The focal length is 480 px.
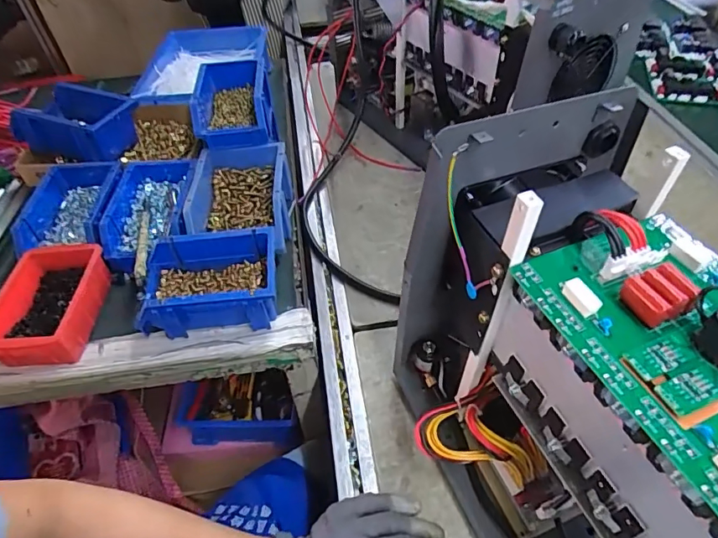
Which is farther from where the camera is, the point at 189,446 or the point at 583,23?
the point at 189,446

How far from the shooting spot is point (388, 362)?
0.553 meters

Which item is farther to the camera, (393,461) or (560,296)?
(393,461)

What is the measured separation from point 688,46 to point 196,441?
1258 millimetres

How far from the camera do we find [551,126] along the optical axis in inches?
13.97

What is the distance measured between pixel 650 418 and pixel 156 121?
2.639 feet

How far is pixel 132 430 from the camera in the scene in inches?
32.51

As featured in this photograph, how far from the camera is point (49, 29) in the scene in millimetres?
1619

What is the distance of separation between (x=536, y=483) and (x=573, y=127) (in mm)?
305

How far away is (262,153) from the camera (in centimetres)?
70.2

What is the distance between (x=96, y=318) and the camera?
1.884 ft

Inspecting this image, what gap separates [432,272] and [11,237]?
545mm

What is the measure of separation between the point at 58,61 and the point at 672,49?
6.311 ft

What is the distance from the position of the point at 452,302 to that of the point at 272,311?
0.222 meters

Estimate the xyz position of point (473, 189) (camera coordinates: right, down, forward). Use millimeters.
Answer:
(88, -61, 365)

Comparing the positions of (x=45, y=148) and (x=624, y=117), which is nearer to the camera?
(x=624, y=117)

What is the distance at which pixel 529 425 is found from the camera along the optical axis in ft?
1.171

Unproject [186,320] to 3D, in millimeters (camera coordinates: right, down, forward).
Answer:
(-202, 60, 555)

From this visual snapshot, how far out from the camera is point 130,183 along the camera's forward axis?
674 mm

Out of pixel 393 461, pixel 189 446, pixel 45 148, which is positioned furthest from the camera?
pixel 189 446

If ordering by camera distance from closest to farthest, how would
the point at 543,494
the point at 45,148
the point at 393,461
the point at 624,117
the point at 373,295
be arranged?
the point at 624,117
the point at 543,494
the point at 393,461
the point at 373,295
the point at 45,148

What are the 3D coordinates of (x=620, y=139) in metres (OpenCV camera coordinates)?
(0.211, -0.104, 0.384)

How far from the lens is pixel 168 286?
1.900 feet
